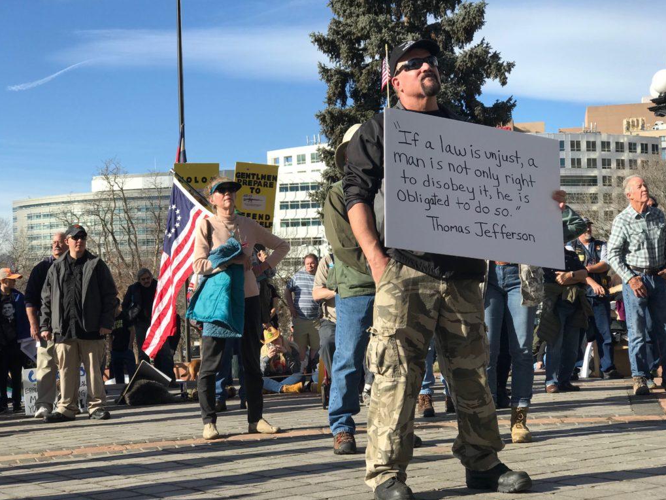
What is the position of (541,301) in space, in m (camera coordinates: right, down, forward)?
(1.58, 0.39, 6.61)

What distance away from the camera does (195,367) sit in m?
13.8

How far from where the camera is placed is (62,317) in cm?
998

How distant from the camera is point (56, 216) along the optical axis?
5756cm

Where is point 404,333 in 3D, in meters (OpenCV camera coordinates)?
(0.36, 0.42, 4.41)

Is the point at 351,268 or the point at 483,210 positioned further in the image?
the point at 351,268

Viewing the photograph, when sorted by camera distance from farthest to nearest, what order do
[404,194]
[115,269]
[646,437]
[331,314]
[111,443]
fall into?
[115,269] → [331,314] → [111,443] → [646,437] → [404,194]

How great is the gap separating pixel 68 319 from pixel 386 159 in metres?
6.59

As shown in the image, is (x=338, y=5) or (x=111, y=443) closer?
(x=111, y=443)

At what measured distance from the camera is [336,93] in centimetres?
3406

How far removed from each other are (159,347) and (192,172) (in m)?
2.97

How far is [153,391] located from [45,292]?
94.5 inches

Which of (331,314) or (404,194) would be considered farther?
(331,314)

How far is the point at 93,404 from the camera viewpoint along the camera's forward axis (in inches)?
392

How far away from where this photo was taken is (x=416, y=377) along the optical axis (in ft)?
14.7

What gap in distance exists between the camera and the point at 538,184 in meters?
4.95

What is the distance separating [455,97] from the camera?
32.9 m

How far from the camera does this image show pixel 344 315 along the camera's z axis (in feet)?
21.3

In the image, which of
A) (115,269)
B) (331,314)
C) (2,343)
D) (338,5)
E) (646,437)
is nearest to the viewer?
(646,437)

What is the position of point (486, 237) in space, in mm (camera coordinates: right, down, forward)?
(812, -67, 4610)

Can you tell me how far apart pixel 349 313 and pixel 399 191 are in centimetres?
220

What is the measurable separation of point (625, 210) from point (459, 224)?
6.01 meters

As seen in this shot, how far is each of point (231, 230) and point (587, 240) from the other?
673cm
